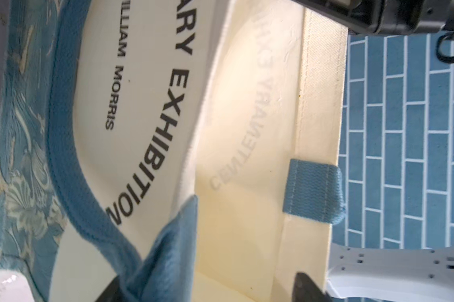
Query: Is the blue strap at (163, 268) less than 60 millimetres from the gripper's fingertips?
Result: Yes.
